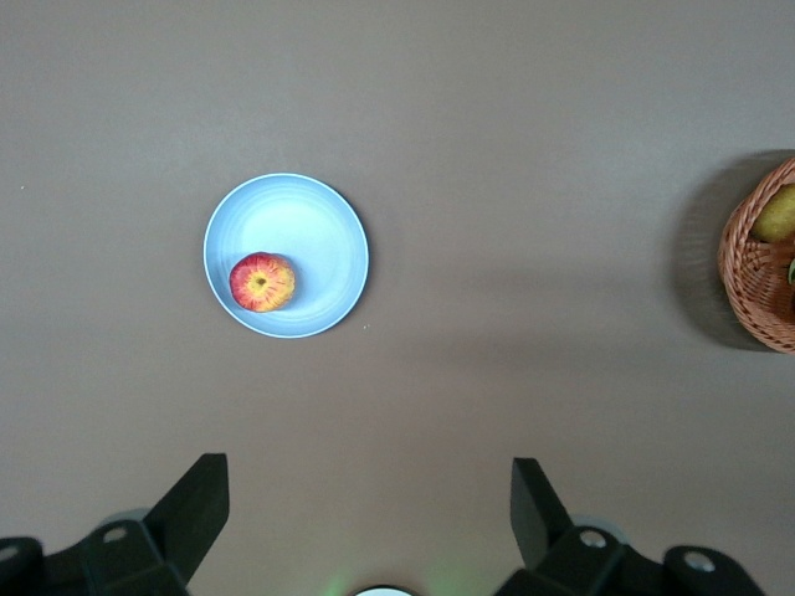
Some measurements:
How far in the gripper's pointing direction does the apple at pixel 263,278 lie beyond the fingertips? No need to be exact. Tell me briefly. 39 centimetres from the fingertips.
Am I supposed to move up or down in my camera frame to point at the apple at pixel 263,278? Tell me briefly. The gripper should go up.
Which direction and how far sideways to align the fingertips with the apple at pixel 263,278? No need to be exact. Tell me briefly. Estimate: 15 centimetres left.
